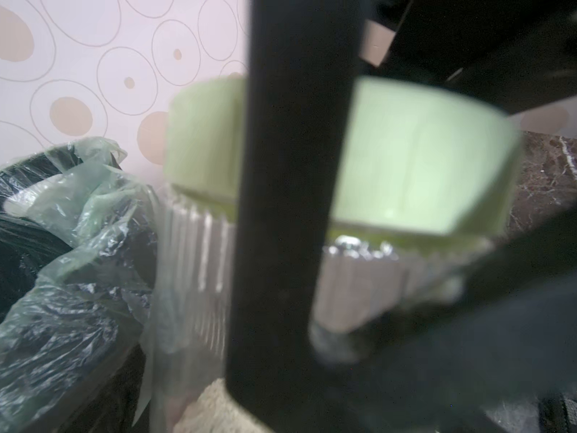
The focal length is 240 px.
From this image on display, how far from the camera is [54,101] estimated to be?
13.58 inches

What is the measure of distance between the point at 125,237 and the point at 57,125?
419 mm

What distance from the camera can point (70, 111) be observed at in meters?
0.36

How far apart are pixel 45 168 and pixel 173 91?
353 mm

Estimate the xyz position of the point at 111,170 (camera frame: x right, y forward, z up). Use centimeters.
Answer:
(-9.9, 12.5, 2.4)

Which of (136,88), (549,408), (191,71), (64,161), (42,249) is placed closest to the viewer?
(64,161)

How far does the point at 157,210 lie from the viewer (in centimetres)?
12.1

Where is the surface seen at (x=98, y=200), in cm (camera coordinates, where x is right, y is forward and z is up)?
(-10.0, 11.7, 0.8)

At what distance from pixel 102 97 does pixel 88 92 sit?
20 millimetres

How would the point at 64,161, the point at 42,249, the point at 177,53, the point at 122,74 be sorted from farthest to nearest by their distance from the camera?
the point at 177,53, the point at 122,74, the point at 42,249, the point at 64,161

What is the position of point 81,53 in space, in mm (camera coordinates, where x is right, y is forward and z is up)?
(-329, 351, 242)

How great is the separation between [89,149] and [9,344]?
0.370ft

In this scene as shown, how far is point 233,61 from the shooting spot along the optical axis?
0.57 m

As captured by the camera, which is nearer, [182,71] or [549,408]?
[549,408]

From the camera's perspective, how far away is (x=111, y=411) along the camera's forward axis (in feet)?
0.21

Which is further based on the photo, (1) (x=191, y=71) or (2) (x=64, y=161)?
(1) (x=191, y=71)

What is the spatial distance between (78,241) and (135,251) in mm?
31

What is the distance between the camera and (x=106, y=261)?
3.98 inches

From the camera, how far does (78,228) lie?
0.366ft

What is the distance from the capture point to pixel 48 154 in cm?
18.8

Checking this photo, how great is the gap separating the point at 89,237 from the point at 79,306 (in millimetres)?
30

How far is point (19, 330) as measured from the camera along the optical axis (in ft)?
0.28

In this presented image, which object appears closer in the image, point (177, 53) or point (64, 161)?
point (64, 161)
